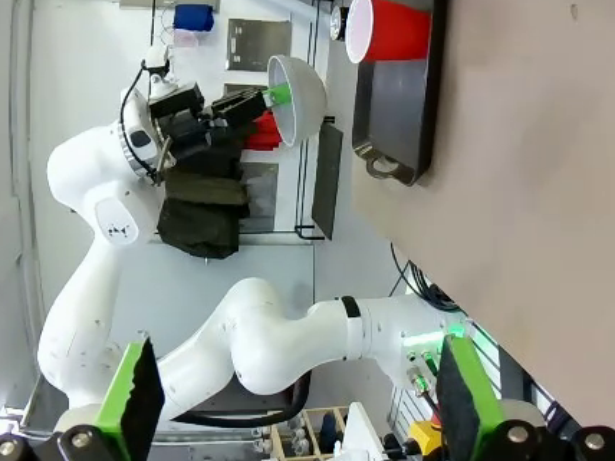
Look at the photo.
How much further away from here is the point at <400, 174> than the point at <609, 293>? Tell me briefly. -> Around 43 cm, I think.
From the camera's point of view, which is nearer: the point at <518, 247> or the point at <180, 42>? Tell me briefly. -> It's the point at <518, 247>.
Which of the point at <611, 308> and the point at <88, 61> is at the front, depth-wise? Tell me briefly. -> The point at <611, 308>.
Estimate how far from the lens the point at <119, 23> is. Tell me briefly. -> About 415 cm from the camera.
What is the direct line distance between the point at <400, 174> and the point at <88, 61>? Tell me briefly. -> Roughly 419 cm.
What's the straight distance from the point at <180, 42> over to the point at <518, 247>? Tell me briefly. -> I'd say 434 cm.
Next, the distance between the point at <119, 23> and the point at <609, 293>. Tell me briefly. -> Straight line: 460 cm.
